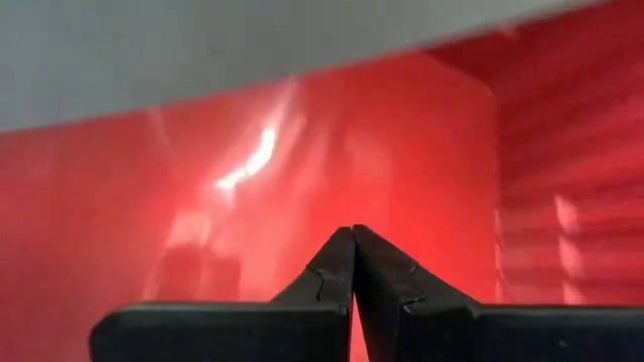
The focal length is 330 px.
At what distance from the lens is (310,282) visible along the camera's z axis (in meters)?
0.066

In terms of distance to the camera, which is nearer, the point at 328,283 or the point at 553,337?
the point at 553,337

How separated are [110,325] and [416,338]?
4.3 cm

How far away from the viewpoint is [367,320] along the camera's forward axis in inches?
3.21

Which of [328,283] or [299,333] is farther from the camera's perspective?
[328,283]

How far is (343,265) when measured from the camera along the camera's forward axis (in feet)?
0.241

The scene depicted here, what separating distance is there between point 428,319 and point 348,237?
1.76 inches

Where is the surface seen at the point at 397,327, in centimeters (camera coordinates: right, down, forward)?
(1.4, 2.7, 6.0)

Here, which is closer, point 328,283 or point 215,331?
point 215,331

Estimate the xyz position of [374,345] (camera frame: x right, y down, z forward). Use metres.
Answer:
(0.012, 0.038, 0.077)

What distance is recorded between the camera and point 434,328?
4.6cm

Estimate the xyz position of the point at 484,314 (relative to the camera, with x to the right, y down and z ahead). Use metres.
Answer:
(0.017, 0.014, 0.035)

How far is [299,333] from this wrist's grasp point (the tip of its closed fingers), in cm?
7.6

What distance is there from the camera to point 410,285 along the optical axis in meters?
0.064

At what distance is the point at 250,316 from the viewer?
0.034m

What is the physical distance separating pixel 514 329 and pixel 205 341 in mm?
33

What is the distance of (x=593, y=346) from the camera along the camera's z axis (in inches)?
1.41

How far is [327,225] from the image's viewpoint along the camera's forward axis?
22.1 cm

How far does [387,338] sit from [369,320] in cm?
1.4

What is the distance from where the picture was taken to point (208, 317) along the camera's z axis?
3.4 centimetres

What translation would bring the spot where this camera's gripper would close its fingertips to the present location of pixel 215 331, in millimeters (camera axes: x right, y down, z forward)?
(-22, -4, -75)

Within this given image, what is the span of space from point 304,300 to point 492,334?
0.032 meters
